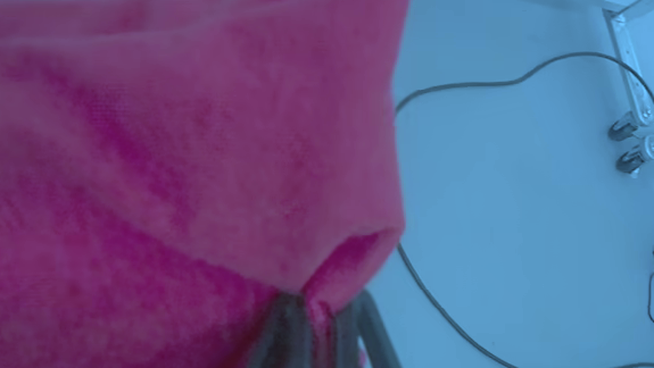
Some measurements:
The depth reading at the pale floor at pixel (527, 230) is 78.4 cm.
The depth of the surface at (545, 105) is 87.4 cm.
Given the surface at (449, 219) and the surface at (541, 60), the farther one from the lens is the surface at (541, 60).
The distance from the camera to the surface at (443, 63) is 80.2 cm.
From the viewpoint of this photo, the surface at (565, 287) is 79.1 cm away.
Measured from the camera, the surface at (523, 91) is 85.9 cm away.
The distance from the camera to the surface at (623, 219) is 89.2 cm.
